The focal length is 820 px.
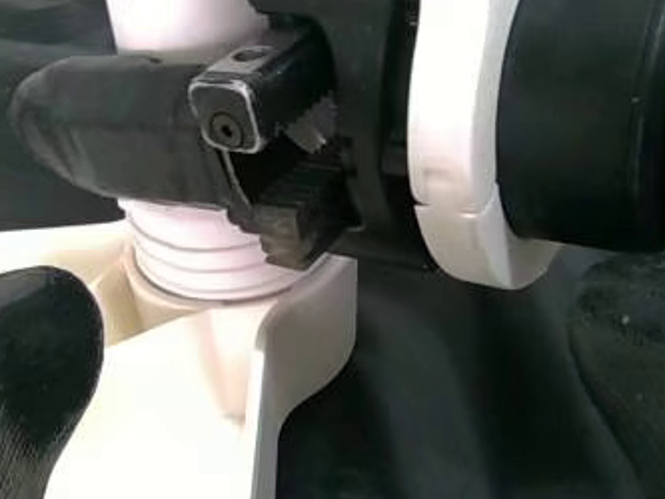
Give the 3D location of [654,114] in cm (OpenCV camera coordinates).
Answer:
(3.8, -1.6, 10.0)

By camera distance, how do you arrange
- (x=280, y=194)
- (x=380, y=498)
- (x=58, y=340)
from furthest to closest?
(x=380, y=498) > (x=280, y=194) > (x=58, y=340)

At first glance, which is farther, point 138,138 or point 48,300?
point 138,138

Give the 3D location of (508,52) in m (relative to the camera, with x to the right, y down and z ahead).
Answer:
(0.022, -0.025, 0.104)

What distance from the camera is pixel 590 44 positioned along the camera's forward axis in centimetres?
10.2

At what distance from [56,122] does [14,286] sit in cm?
6.9

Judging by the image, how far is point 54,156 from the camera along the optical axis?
15.5 centimetres

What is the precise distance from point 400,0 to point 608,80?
1.11 inches

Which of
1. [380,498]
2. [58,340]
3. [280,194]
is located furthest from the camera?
[380,498]

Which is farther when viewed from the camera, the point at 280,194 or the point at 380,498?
the point at 380,498

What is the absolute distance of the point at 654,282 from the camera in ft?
0.288

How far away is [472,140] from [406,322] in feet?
0.373

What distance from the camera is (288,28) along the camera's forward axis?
120mm

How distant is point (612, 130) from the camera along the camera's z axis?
102 mm

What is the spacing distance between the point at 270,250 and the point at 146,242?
5.4 cm

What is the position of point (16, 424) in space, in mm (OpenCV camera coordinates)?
(-29, 16, 73)

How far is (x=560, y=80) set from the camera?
0.335 feet

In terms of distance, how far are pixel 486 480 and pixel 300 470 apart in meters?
0.039

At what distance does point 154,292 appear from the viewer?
180 millimetres

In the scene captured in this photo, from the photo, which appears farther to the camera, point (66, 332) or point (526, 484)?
point (526, 484)

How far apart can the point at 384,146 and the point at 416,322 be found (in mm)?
104

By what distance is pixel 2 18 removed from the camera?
0.408 meters

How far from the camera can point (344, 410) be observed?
190mm
